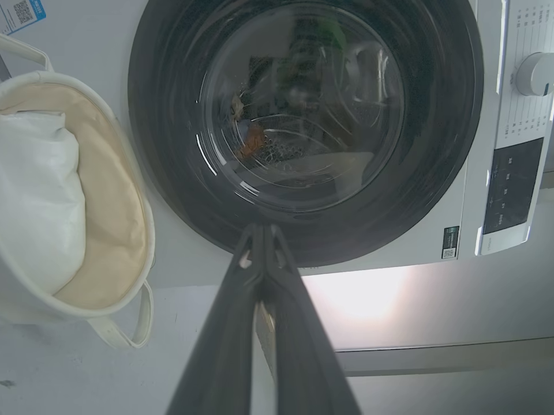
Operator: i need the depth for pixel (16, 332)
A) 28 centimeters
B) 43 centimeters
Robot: B)
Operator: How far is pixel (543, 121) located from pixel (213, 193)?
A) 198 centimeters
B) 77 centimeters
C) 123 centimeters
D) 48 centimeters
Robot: D)
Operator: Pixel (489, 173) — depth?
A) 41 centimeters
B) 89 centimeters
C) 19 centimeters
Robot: A)
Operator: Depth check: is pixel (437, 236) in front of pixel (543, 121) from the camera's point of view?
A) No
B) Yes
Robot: A)
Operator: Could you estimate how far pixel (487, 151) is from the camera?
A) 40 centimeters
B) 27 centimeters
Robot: A)
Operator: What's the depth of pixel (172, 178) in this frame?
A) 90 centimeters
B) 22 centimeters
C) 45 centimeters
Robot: C)
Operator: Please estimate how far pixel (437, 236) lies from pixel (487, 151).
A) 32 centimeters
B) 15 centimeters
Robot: B)
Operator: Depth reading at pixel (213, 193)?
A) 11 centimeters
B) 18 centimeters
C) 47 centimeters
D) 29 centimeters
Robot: C)
